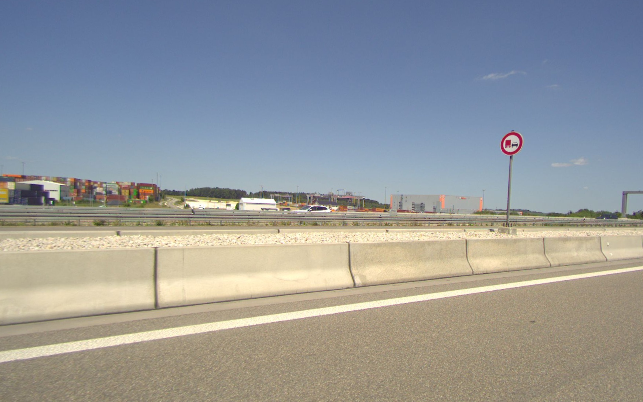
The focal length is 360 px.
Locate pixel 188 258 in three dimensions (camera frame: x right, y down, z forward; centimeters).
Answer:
(-204, 85, 553)

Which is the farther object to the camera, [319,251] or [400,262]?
[400,262]

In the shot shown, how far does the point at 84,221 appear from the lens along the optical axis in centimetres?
2162

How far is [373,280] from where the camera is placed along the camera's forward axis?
23.6 feet

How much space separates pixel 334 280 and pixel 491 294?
110 inches

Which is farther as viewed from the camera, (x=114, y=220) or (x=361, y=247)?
(x=114, y=220)

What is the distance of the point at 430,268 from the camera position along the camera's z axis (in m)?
8.10

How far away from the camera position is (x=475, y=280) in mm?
7675

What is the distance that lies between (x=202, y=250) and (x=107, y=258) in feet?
4.20

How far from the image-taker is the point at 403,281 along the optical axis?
7.36 m

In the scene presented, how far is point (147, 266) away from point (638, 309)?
25.3 ft

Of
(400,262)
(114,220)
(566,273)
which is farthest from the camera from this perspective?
(114,220)

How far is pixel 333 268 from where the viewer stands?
6.92m

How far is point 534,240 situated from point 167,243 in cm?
990

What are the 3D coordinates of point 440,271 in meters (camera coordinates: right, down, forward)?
(2.69, 1.55, 8.17)

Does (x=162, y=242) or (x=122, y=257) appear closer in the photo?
(x=122, y=257)

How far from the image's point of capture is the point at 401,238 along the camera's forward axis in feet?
28.9

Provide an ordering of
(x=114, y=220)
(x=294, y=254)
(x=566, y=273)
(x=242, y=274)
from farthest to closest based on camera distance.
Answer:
1. (x=114, y=220)
2. (x=566, y=273)
3. (x=294, y=254)
4. (x=242, y=274)

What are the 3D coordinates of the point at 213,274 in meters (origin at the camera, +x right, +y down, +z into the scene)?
(-1.71, 1.13, 5.70)

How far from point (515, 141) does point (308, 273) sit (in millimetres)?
8835

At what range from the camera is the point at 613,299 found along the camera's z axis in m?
6.29

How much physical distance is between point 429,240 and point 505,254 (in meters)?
2.90

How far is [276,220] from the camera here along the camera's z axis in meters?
28.2
